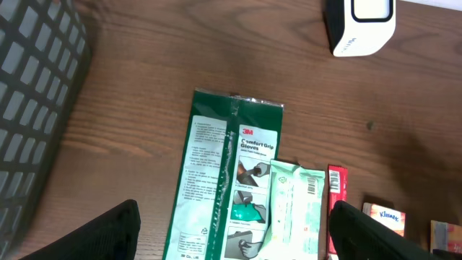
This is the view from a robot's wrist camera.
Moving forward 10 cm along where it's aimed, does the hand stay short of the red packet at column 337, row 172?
Yes

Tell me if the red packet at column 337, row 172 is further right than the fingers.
Yes

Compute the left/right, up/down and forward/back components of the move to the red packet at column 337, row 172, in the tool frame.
Right by 15.9 cm, down by 14.1 cm, forward by 22.1 cm

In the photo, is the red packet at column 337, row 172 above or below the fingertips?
Above

